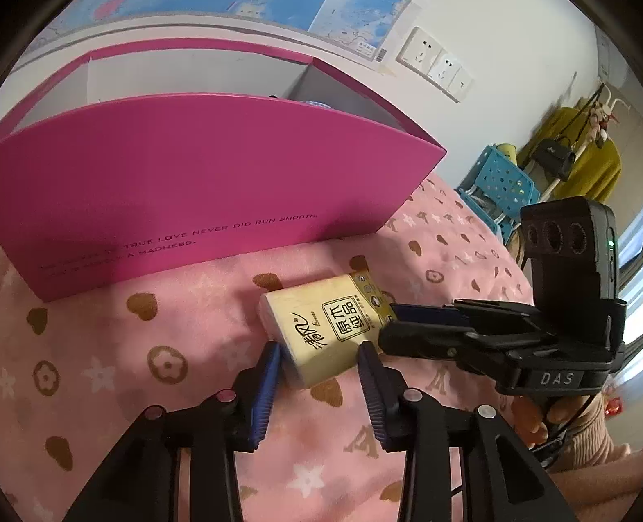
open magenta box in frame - yes
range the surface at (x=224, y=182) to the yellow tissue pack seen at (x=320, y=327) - 8.4 centimetres
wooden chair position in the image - wooden chair not found
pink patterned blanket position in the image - (x=156, y=364)
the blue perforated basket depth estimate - 67.2 centimetres
